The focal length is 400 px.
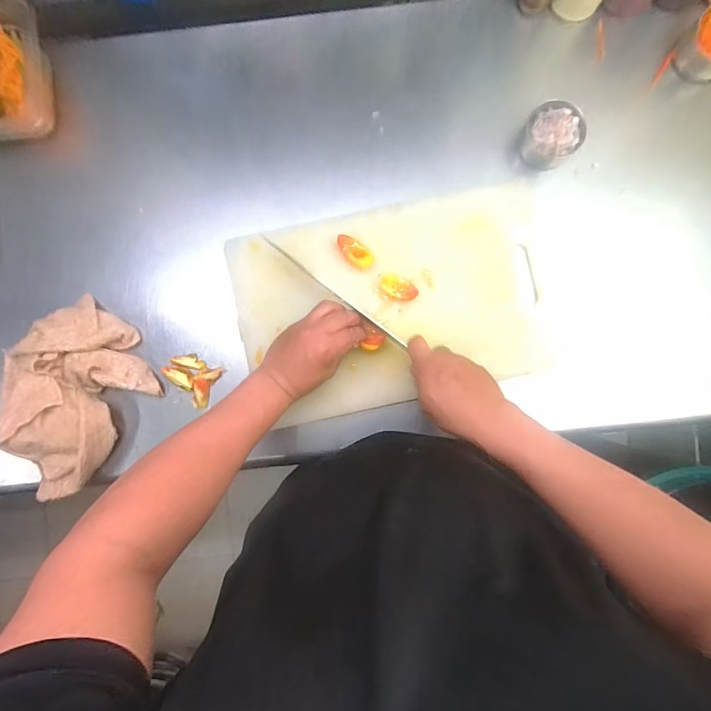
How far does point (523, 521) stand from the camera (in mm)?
325

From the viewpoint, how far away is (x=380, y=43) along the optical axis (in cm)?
53.2

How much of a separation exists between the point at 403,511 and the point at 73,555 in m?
0.220

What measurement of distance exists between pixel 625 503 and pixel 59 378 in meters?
0.607

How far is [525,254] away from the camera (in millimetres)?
517

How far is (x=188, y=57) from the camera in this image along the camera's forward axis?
52.5 centimetres

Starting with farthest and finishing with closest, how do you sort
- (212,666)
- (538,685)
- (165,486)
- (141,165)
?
(141,165) → (165,486) → (212,666) → (538,685)

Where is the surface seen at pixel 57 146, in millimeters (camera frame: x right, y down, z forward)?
(-398, -279, 541)

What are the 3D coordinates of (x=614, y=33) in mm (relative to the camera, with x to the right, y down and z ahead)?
(336, -417, 525)

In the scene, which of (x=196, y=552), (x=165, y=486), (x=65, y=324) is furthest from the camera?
(x=196, y=552)

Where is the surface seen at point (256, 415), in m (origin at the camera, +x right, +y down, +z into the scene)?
(-0.101, 0.061, 0.416)

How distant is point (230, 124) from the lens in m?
0.534

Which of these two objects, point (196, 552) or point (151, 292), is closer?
point (151, 292)

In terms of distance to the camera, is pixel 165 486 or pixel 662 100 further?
pixel 662 100

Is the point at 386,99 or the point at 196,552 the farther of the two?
the point at 196,552

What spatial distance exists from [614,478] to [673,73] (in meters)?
0.540

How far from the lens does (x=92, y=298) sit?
522 millimetres

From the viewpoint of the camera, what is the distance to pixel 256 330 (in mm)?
518

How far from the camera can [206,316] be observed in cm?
52.9

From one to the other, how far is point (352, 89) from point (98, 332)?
0.446 m

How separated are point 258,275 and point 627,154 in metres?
0.500

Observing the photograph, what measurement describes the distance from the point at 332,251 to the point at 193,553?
563 millimetres

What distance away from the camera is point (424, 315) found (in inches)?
21.00
